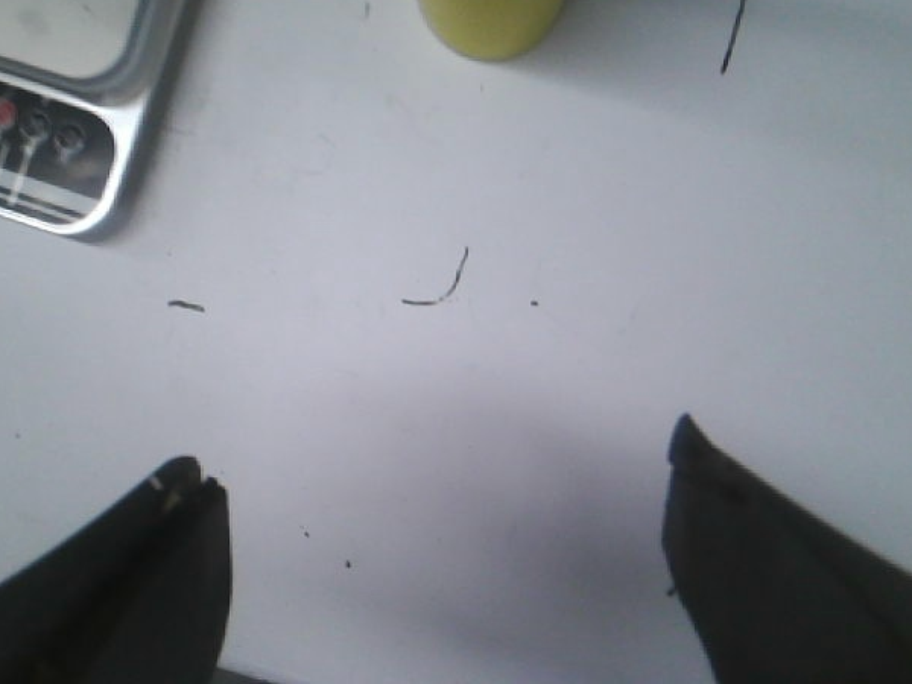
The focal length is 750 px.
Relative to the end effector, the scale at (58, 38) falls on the left.
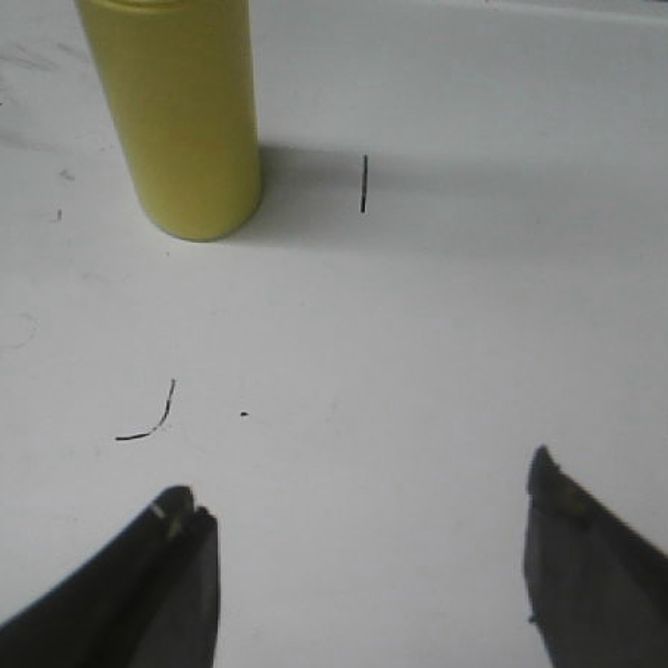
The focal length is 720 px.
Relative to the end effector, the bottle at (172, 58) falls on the left.
